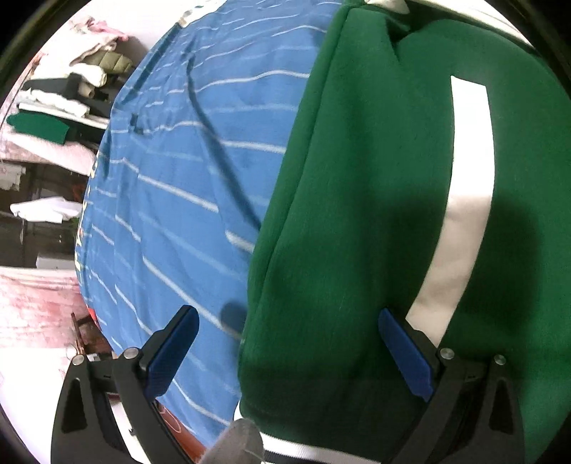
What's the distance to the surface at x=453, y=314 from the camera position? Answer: 0.079 meters
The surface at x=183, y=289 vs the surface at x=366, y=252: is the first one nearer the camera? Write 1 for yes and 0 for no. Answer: 0
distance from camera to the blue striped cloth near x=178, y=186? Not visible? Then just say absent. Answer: 0.173 meters
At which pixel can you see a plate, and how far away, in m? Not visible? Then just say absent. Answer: absent
